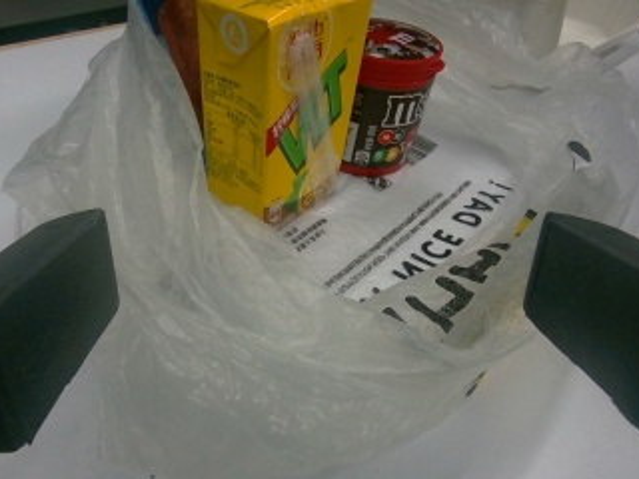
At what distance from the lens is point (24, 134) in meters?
0.264

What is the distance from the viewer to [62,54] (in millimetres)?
350

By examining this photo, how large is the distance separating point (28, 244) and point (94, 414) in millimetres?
107

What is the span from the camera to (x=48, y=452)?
0.458ft

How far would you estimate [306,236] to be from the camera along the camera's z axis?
0.752 ft

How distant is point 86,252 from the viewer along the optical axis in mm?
74

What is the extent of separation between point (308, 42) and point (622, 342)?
142 millimetres

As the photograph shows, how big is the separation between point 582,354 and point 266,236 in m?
0.105

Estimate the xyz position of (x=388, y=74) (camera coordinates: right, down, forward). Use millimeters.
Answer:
(36, -86, 229)

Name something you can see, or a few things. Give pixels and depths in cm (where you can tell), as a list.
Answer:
- yellow drink carton (282, 100): 17.5 cm
- clear plastic bag (248, 380)
- red candy cup (392, 94): 23.6 cm

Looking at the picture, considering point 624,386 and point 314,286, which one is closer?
point 624,386

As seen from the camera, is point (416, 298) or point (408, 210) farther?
point (408, 210)

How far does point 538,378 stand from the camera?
0.620 feet

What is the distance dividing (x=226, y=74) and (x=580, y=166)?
0.692 feet

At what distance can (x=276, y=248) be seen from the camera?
0.518ft

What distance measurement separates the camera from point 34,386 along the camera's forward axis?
0.197 ft

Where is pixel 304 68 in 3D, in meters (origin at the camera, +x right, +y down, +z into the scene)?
(-0.006, -0.068, 0.174)

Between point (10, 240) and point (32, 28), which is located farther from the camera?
point (32, 28)
